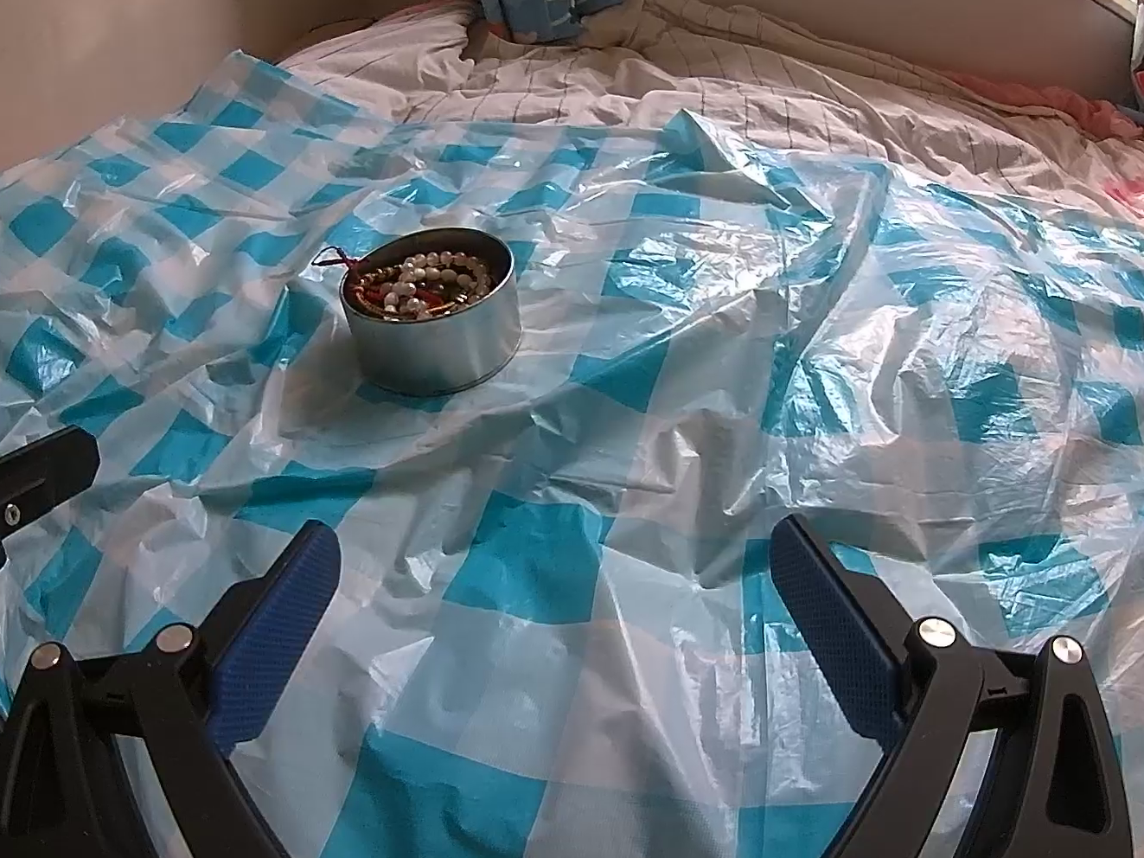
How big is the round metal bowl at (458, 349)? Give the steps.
Physical size ≈ 9.0 cm
Edges: (351, 334), (517, 289)
Size in pixels = sqrt((517 - 351)^2 + (334 - 289)^2) = 172 px
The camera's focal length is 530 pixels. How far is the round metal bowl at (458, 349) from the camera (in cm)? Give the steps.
Depth = focal length * physical size / size in pixels = 530 * 9.0 / 172 = 27.7 cm
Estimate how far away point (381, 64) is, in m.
0.661
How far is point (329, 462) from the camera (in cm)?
23.4
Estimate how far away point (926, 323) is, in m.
0.261
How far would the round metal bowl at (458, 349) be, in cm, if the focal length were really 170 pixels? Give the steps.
Depth = focal length * physical size / size in pixels = 170 * 9.0 / 172 = 8.9 cm
